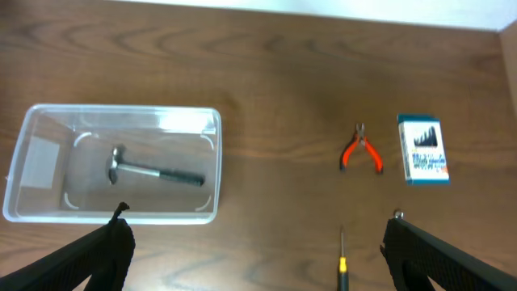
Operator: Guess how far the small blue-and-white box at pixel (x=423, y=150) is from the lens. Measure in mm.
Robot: The small blue-and-white box at pixel (x=423, y=150) sits about 517 mm away.
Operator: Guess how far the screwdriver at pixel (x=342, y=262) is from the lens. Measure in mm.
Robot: The screwdriver at pixel (x=342, y=262) sits about 468 mm away.
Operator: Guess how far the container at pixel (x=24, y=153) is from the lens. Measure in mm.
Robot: The container at pixel (x=24, y=153) sits about 411 mm away.
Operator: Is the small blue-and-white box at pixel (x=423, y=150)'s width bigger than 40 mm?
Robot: Yes
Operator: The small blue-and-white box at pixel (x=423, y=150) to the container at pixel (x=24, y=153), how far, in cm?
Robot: About 70.7 cm, straight-line.
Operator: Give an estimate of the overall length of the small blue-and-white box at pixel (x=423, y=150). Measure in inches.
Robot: It's 5.7 in long.
